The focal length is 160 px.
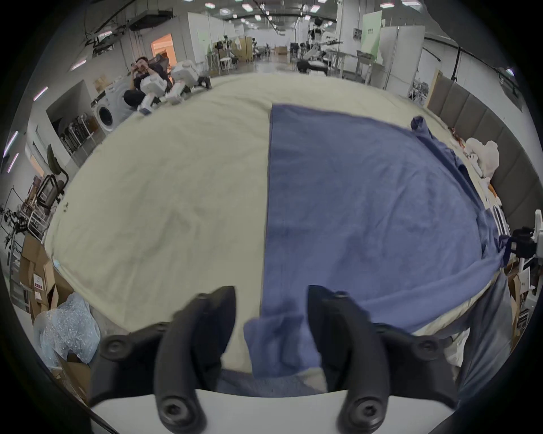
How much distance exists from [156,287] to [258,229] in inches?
5.35

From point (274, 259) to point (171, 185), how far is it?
190mm

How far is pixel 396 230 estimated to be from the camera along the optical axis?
166 millimetres

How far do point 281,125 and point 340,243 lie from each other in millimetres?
252

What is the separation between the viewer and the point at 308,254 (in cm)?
15.6

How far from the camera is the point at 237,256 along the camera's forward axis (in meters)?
0.156

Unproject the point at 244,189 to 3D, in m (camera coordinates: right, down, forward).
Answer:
(-0.035, -0.035, 0.200)

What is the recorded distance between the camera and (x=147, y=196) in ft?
0.671

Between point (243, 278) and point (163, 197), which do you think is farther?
point (163, 197)

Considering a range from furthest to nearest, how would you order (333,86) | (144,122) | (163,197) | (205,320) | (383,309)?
(333,86), (144,122), (163,197), (383,309), (205,320)

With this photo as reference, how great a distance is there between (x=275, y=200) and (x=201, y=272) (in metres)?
0.116

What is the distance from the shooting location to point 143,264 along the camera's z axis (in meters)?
0.149

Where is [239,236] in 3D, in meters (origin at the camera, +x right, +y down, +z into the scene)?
(-0.035, 0.020, 0.168)

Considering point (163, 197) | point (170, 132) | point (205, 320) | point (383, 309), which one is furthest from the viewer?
point (170, 132)

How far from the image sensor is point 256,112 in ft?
1.077

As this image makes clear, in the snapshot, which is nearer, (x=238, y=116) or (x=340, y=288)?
(x=340, y=288)

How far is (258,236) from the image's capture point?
16.7 centimetres

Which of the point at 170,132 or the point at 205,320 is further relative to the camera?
the point at 170,132

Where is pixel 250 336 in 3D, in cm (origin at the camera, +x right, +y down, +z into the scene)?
(-1.9, 10.7, 11.7)

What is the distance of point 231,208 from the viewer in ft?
0.612

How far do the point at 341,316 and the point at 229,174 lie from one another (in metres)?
0.210

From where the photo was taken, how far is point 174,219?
7.10 inches
